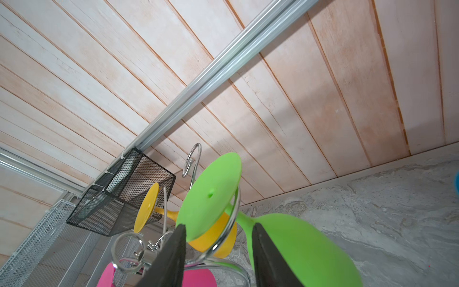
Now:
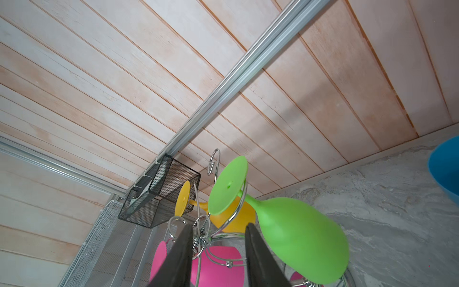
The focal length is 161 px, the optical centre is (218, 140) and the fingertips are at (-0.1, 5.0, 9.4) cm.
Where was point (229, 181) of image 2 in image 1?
[211, 187]
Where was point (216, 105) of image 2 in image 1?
[199, 93]
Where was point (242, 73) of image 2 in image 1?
[235, 56]
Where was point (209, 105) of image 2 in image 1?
[191, 92]
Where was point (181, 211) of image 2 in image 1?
[143, 221]
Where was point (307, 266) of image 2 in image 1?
out of view
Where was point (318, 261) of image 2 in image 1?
out of view
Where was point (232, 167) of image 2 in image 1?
[216, 168]
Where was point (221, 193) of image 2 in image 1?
[201, 203]
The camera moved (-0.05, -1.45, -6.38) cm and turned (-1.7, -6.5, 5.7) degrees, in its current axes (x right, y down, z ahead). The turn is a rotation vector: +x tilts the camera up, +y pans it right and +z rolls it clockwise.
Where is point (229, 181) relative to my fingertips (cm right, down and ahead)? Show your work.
In image 1: (211, 187)
Lens distortion: small
Corrected for the turn = (211, 187) rotated by (1.7, 6.5, -5.7) degrees = (234, 182)
Disparity in x = 234 - 229 = 5 px, too small to triangulate
Depth ≈ 19.2 cm
Right of the camera ≈ 1.3 cm
Down from the camera ≈ 4.5 cm
From the fingertips = (right, down, depth) - fingertips = (1.3, 4.5, 19.2) - (-0.1, 5.0, 9.4) = (1.4, -0.5, 9.8) cm
Would the fingertips close on that exact spot? no
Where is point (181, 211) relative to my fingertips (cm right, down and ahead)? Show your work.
In image 1: (143, 221)
Lens distortion: small
Corrected for the turn = (143, 221) rotated by (1.7, 6.5, -5.7) degrees = (173, 218)
Disparity in x = 173 - 181 = -8 px, too small to triangulate
Depth ≈ 32.2 cm
Right of the camera ≈ -7.4 cm
Down from the camera ≈ 13.2 cm
From the fingertips = (right, down, depth) - fingertips = (-7.4, 13.2, 32.2) - (-0.1, 5.0, 9.4) = (-7.3, 8.2, 22.8) cm
Would the fingertips close on that exact spot? no
